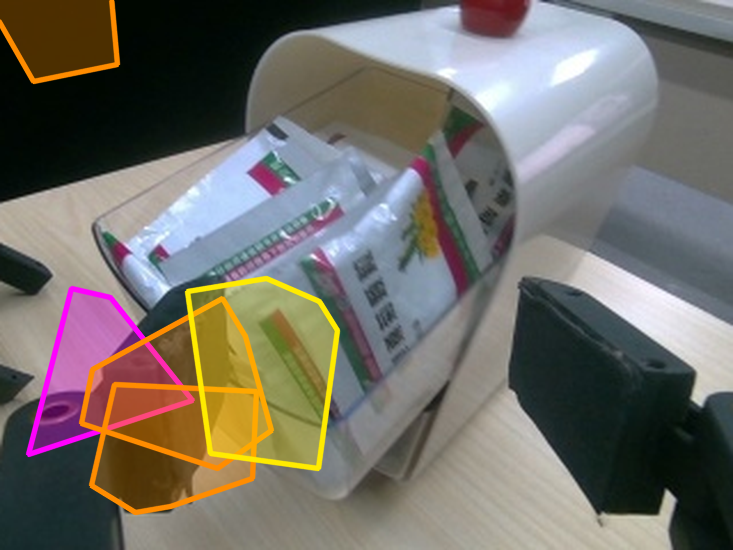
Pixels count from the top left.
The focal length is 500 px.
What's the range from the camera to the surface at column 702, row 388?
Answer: I'd estimate 37.0 cm.
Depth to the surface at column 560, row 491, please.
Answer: It's roughly 28.6 cm from the lens.
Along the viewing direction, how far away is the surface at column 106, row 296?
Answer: It's about 34.5 cm away.
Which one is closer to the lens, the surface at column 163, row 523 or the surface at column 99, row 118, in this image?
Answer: The surface at column 163, row 523 is closer.
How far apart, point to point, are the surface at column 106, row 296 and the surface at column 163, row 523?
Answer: Just about 17.7 cm.
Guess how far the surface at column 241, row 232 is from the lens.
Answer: Looks like 14.9 cm.
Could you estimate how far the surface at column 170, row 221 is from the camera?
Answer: 18.3 cm, roughly.
